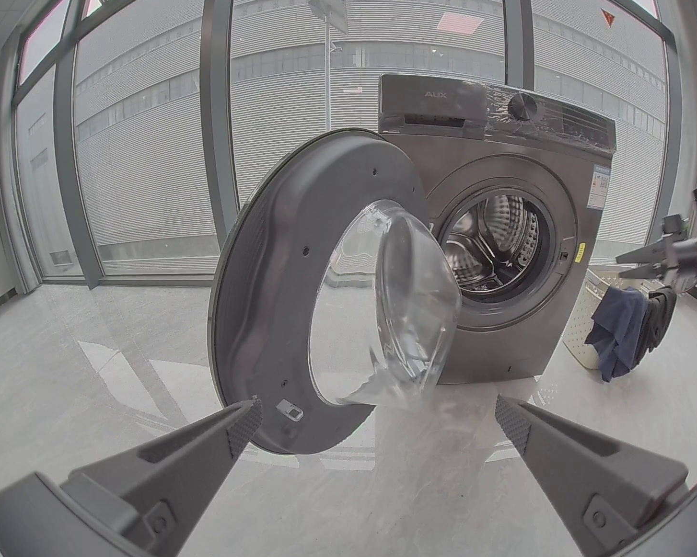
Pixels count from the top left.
Prompt: Along the viewing direction, how far away is the spot at pixel 547,382?
Response: 67.3 centimetres

Prompt: depth of the spot at pixel 166,143
Response: 115.6 centimetres

Prompt: At what distance from the camera does the spot at pixel 237,85 appear?
Response: 103.1 centimetres

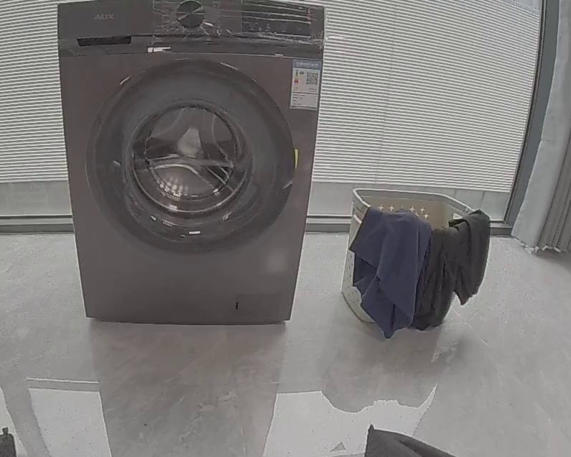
Prompt: Along the viewing direction, how far away is the spot at pixel 355,396?
Response: 85.7 centimetres

Prompt: depth of the spot at pixel 235,15
Response: 73.5 centimetres

Prompt: At what distance from the camera does the spot at pixel 419,350 appear?
Response: 105.6 centimetres

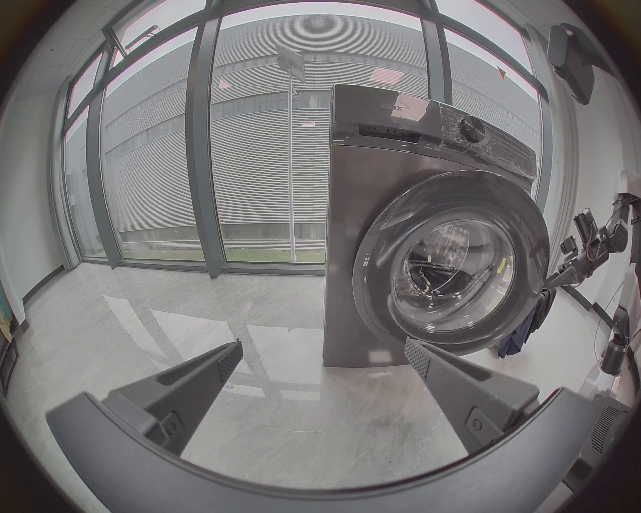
Prompt: Along the viewing direction, how far away is the spot at pixel 385,287?
Response: 38.6 centimetres

Prompt: depth of the spot at pixel 293,321
Response: 82.9 centimetres

Prompt: At what distance from the camera does the spot at pixel 450,214 appear?
Response: 31.6 centimetres

